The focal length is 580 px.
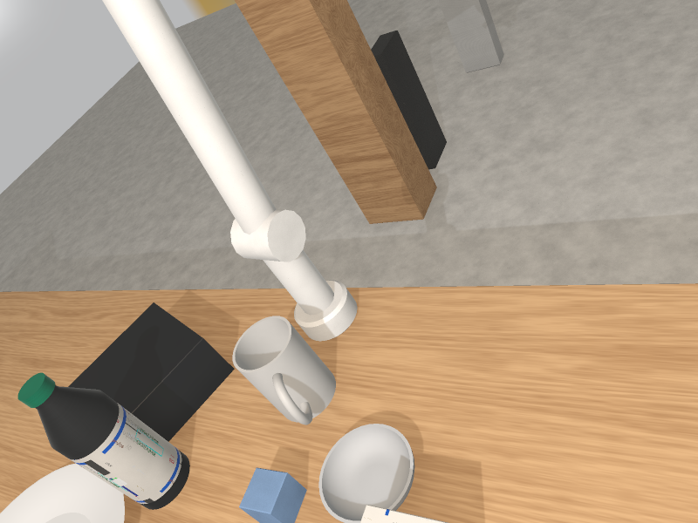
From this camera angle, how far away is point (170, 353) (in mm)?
696

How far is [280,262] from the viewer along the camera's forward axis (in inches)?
24.38

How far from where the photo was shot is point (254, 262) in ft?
7.028

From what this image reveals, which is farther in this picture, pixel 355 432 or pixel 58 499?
pixel 58 499

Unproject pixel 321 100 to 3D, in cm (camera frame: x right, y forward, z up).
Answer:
(-7.8, 163.1, 45.5)

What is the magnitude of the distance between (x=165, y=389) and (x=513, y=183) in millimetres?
1369

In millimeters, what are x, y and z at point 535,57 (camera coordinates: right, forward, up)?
(718, 2226, 785)

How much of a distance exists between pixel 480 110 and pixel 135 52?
182.2 centimetres

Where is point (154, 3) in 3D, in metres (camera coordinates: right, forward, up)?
(-0.162, 0.482, 0.216)

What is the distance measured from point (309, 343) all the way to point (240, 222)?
184 millimetres

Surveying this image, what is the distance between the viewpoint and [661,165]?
1.540 m

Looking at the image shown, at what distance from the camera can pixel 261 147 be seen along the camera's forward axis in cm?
284.3

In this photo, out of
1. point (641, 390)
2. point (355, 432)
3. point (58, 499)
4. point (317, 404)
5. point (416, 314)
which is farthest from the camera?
point (58, 499)

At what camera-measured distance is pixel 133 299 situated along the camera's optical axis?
976 mm

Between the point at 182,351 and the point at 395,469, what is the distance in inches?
11.92

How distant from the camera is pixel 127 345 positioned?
0.753 metres

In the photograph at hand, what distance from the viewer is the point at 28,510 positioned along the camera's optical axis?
702mm

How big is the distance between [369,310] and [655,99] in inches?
58.31

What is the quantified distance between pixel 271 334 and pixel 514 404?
25.9 centimetres

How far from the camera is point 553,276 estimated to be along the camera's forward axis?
57.04 inches

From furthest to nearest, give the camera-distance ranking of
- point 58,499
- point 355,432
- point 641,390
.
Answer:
1. point 58,499
2. point 355,432
3. point 641,390

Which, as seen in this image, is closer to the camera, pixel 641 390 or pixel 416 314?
pixel 641 390
